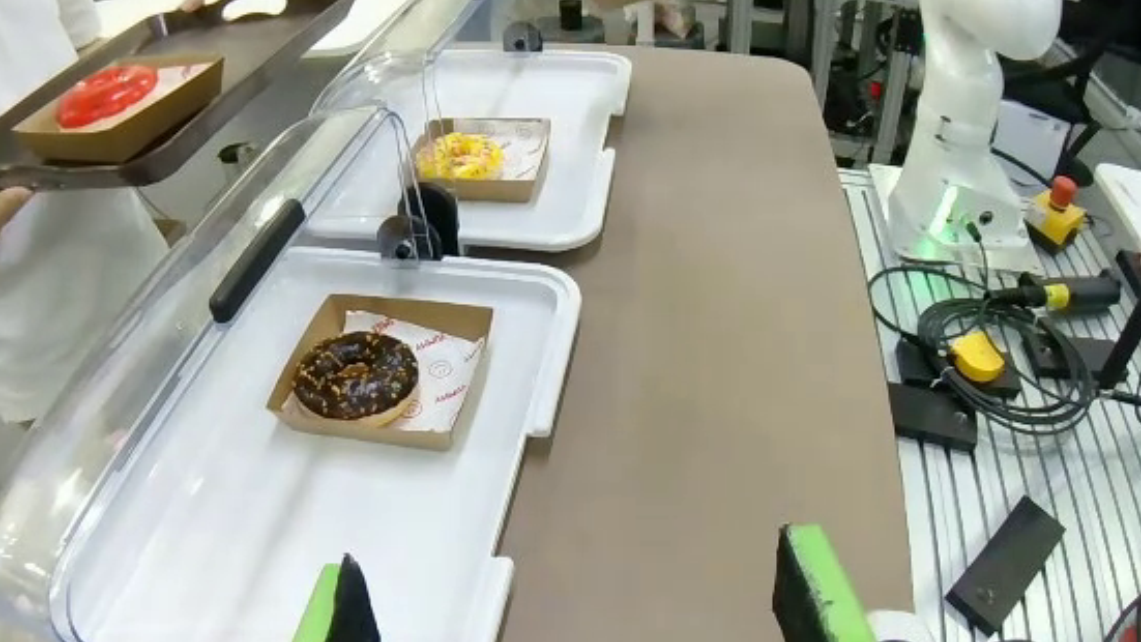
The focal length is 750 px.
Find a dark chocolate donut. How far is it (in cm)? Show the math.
Location: (357, 371)
Opposite edges: (290, 375), (417, 375)
Span in the image = 417 − 290 = 127 px
Actual span ≈ 9.3 cm
Depth = focal length × actual span / span in the image = 750 × 9.3 / 127 = 54.9 cm
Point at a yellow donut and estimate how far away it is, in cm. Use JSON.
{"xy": [460, 156], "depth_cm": 76.4}
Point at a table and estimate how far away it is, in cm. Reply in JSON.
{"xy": [736, 290], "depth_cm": 63.3}
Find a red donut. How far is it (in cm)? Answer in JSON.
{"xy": [106, 96], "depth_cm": 48.5}
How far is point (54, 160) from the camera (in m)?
0.476
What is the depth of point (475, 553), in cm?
45.3
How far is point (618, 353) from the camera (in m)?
0.585
